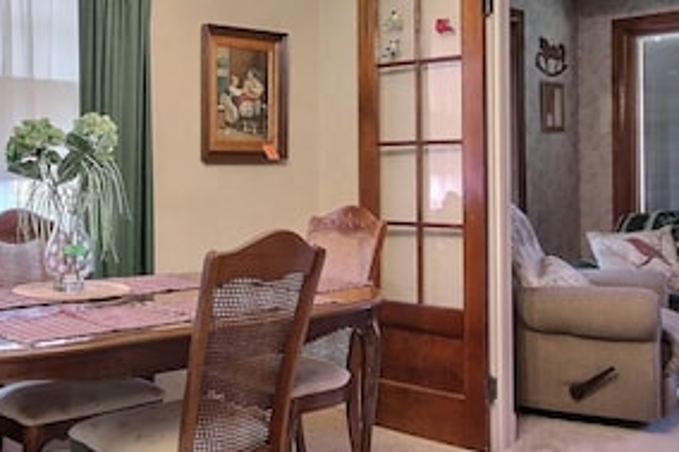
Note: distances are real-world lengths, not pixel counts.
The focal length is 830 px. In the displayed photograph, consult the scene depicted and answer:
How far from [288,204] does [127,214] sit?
1093 millimetres

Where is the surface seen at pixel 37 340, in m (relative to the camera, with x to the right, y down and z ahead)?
(-0.74, 0.28, 1.98)

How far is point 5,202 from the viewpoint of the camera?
306cm

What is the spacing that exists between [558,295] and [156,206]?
1.96 metres

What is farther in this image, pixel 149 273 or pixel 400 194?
pixel 400 194

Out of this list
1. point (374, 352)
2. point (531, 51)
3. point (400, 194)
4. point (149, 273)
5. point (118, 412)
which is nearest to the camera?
point (118, 412)

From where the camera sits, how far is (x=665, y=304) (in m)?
4.70

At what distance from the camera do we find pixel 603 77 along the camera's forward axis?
6.49 m

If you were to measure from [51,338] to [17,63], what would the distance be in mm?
1492

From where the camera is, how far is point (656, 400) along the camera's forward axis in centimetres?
409

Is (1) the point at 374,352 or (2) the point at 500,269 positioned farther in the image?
(2) the point at 500,269

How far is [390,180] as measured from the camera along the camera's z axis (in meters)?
4.09

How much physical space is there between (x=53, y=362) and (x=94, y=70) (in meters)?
1.62

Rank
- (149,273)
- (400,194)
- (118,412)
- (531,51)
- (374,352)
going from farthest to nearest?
(531,51)
(400,194)
(149,273)
(374,352)
(118,412)

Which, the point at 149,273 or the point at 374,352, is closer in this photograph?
the point at 374,352

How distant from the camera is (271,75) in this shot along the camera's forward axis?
4092 millimetres

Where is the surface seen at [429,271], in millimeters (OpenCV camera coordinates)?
(391, 197, 3929)

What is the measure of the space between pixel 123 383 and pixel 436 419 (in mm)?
1595

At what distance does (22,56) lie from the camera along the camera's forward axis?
3.07m

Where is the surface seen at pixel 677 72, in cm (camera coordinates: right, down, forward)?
(238, -112, 628)

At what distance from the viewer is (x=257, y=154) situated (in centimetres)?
406

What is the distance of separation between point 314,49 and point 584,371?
6.67ft

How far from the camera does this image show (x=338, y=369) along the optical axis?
3022mm
